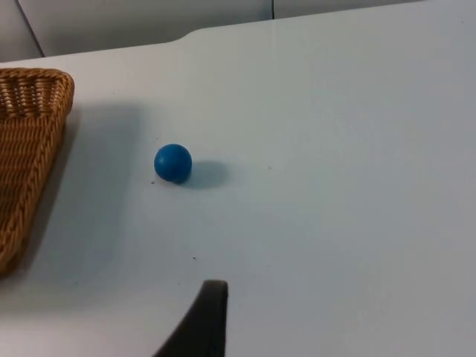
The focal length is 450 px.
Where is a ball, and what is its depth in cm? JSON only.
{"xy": [172, 163], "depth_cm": 46.4}
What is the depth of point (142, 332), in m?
0.376
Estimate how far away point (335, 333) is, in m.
0.359
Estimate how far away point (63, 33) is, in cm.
76.0
